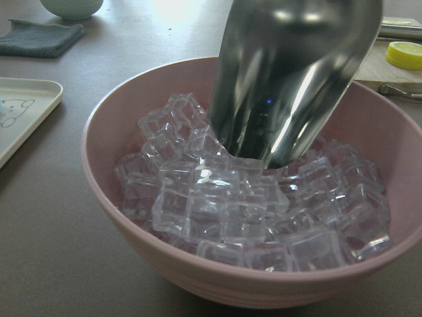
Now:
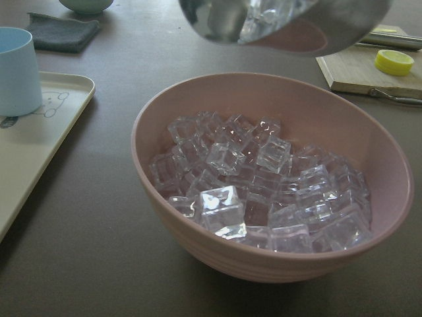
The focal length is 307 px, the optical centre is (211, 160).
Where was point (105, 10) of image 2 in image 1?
[94, 15]
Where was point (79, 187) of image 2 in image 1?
[22, 208]
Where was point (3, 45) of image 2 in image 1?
out of view
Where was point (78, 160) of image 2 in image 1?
[29, 176]
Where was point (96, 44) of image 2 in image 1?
[77, 49]
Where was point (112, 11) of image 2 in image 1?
[101, 16]
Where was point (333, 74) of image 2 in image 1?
hidden
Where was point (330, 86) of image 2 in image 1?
hidden
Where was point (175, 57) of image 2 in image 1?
[160, 59]
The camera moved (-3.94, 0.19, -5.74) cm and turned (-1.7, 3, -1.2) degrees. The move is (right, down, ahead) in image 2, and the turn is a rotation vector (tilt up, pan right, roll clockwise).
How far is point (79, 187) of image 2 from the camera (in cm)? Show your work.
Match in image 1: (22, 208)
Lens distortion: small
Corrected for the turn = (22, 208) rotated by (1.7, -3, 1.2) degrees = (-1, 196)
Shift in x = -1 - 79 = -80 px
Pixels from centre = -1 - 211 = -212 px
Depth = (focal length × move right - pixels from centre × move ahead) / shift = (307 × (-3.94) - (-212) × (-5.74)) / (-80) = (-1209.58 - 1216.88) / (-80) = -2426.46 / (-80) = 30.3 cm
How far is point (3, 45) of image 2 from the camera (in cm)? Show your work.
Match in image 1: out of view, so can't triangulate
Depth ≈ 36.8 cm
